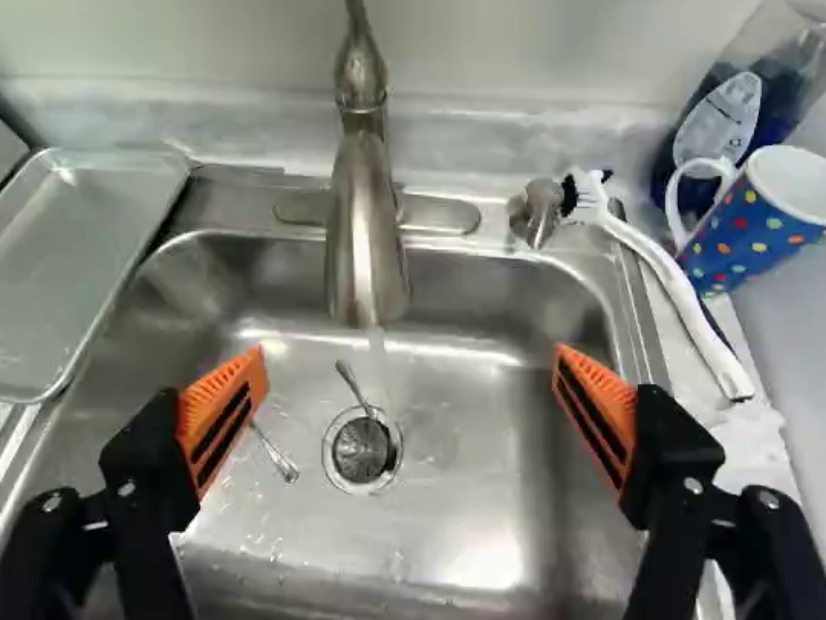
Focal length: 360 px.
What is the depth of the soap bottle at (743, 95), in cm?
31.4
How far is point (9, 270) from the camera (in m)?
0.418
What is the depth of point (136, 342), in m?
0.416
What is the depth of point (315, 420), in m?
0.537
